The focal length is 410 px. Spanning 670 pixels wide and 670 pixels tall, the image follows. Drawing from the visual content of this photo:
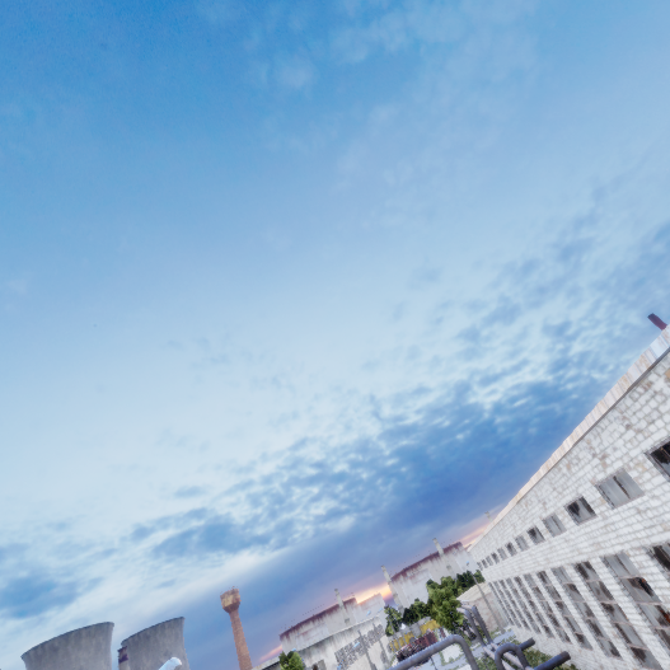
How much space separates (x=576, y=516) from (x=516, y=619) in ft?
122

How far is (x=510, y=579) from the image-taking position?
40.9 m

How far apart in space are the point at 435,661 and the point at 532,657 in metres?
34.8

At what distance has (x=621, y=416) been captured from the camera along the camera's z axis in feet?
42.3

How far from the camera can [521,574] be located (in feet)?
109

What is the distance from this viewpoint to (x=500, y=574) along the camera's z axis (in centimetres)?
4159

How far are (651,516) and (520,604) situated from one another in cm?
3387

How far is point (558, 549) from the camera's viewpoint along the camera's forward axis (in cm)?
2294

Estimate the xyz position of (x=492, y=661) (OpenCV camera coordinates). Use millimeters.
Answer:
(17863, 36988, 43714)

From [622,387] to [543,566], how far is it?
21584 mm

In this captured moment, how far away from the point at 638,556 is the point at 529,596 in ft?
88.5

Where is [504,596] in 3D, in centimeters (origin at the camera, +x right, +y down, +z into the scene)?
(2058, 3190, 4724)

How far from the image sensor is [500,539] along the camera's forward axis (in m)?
35.3

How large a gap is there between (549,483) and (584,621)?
38.1 ft

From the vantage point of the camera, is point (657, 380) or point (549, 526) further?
point (549, 526)

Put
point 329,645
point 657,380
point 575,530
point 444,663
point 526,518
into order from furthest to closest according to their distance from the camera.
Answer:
point 444,663 > point 329,645 > point 526,518 > point 575,530 > point 657,380

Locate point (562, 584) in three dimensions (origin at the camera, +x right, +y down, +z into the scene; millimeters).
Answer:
(14809, 16258, 25195)

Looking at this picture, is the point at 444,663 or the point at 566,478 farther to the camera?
the point at 444,663

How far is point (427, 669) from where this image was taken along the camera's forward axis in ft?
203

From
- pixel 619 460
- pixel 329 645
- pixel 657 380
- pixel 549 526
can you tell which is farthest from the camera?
pixel 329 645

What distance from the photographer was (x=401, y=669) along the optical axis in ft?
108

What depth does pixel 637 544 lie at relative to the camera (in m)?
15.0

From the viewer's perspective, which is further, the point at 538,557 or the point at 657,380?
the point at 538,557
